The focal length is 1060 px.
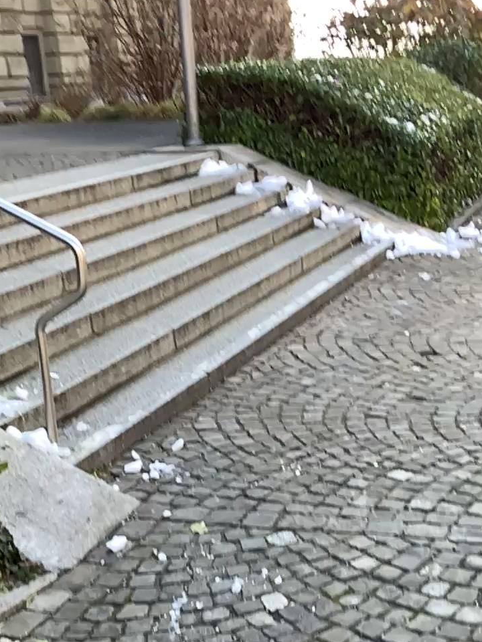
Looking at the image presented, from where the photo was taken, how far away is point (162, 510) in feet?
13.6

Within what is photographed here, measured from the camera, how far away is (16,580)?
3570 mm

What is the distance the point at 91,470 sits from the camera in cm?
453

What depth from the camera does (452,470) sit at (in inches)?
170

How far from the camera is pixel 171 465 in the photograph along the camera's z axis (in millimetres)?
4573

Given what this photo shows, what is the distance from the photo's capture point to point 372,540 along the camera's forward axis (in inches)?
147

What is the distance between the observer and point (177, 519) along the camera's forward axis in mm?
4051
